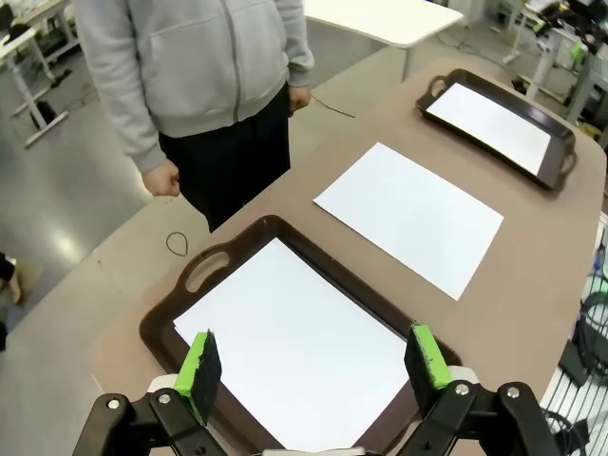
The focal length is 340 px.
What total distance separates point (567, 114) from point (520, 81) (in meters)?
0.819

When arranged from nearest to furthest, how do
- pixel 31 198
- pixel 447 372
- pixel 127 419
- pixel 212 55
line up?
pixel 127 419
pixel 447 372
pixel 212 55
pixel 31 198

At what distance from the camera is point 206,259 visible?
1.752 feet

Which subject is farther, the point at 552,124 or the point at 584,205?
the point at 552,124

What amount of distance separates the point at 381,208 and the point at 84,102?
2.878m

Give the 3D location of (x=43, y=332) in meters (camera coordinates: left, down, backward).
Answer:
(1.312, 0.513, -1.332)

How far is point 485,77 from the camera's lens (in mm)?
810

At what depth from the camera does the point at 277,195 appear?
61.4 cm

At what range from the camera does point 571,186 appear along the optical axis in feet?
2.016

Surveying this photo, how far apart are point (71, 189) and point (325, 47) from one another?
223.4 cm

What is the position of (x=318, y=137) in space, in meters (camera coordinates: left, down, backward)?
(-0.096, -0.553, -1.962)

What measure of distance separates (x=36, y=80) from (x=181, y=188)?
3.566 metres

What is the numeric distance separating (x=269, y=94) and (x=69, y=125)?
235.3 cm

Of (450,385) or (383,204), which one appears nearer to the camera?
(450,385)

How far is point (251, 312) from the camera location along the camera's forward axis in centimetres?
48.9

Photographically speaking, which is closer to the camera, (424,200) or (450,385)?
(450,385)

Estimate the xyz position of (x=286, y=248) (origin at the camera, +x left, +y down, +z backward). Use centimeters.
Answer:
(2.5, 2.7, -54.6)

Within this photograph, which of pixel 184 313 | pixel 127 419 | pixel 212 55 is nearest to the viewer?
pixel 127 419

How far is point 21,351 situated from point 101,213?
2.974 feet

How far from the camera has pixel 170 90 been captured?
1.940ft

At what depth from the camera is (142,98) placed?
0.591 m

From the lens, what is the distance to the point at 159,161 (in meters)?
0.697

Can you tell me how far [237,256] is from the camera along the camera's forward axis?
1.767 feet
